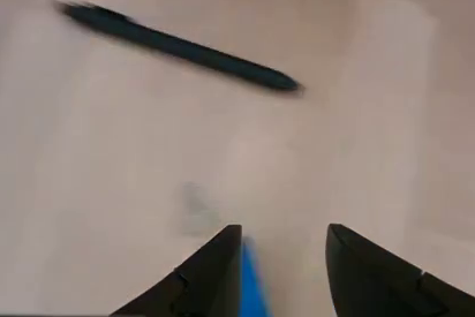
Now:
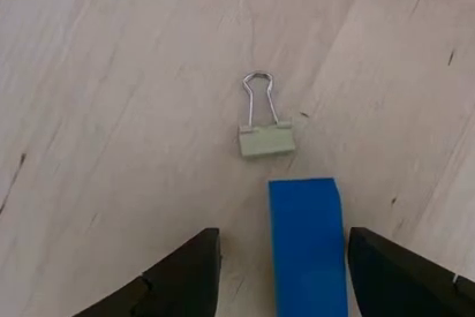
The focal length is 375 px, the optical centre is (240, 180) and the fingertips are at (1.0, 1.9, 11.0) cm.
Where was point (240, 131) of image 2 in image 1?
[187, 217]
